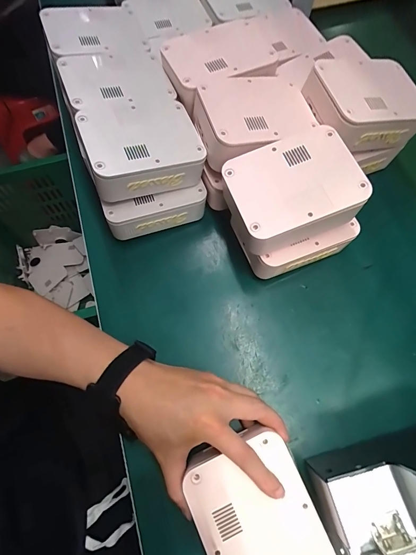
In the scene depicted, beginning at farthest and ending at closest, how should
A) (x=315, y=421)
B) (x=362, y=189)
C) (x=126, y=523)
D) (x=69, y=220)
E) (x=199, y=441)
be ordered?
(x=69, y=220) → (x=126, y=523) → (x=315, y=421) → (x=362, y=189) → (x=199, y=441)

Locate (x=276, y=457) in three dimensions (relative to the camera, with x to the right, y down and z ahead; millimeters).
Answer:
(61, 161, 283)

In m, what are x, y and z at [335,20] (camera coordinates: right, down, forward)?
(0.226, -0.455, 0.559)

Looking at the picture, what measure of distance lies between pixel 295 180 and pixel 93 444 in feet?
1.32

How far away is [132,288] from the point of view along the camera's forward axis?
43.5 centimetres

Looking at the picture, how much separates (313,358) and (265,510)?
0.16m

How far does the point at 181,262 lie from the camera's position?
422mm

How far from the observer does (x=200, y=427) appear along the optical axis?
0.26 meters

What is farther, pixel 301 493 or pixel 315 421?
pixel 315 421

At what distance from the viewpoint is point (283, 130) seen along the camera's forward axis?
1.111ft

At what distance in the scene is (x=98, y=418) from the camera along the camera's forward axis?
0.41 m

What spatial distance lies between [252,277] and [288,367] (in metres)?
0.12

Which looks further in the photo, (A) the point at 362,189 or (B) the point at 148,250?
(B) the point at 148,250

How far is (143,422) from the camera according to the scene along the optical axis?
10.76 inches

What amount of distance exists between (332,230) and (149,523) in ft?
1.18

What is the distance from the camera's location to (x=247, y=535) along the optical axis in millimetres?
267

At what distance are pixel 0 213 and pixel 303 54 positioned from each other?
94.7 centimetres

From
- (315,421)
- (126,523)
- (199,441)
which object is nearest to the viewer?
(199,441)

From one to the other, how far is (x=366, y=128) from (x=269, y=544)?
1.340 ft

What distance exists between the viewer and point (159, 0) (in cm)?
49.3

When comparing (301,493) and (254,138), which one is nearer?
(301,493)

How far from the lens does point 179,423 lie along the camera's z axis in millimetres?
265

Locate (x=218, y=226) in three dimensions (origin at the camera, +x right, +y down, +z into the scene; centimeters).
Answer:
(1.4, -6.7, 42.0)
